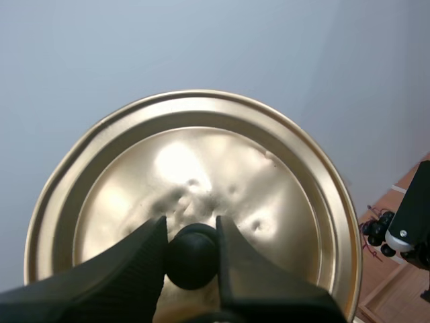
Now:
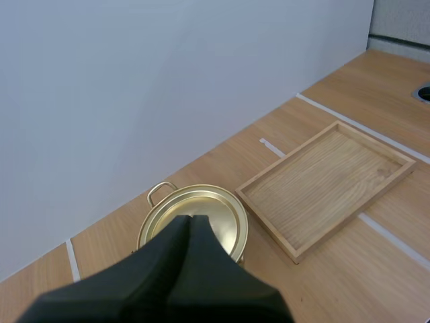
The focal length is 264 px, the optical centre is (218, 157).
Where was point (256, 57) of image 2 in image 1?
[339, 163]
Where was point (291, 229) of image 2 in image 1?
out of view
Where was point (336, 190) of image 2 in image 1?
out of view
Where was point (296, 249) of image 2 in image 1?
out of view
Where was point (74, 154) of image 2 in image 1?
hidden
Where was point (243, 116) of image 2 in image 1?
hidden
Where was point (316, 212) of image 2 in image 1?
out of view
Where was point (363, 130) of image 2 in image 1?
out of view
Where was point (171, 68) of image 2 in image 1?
hidden
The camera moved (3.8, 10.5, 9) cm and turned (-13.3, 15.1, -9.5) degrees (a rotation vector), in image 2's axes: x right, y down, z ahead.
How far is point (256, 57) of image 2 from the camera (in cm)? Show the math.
In image 1: (339, 163)
Lens distortion: small
Corrected for the turn = (339, 163) rotated by (13.3, -15.1, 9.5) degrees = (266, 116)
Disparity in y = 116 - 57 = 59 px
Pixels from centre = 116 - 157 = -41 px
Depth = (focal length · move down - pixels from centre · move ahead) / disparity = (264 · 10.5 - (-41) · 9) / 59 = (2772 - (-369)) / 59 = 3141 / 59 = 53.2 cm
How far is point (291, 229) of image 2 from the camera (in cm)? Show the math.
In image 1: out of view, so can't triangulate
Estimated depth ≈ 41.7 cm
